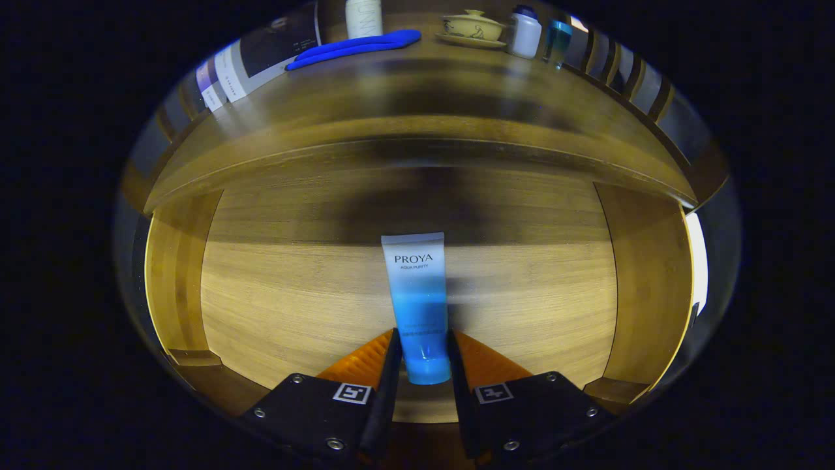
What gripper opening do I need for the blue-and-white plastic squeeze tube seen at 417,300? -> 3.0 centimeters.
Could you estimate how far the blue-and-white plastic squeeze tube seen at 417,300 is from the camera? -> 11.5 centimeters.
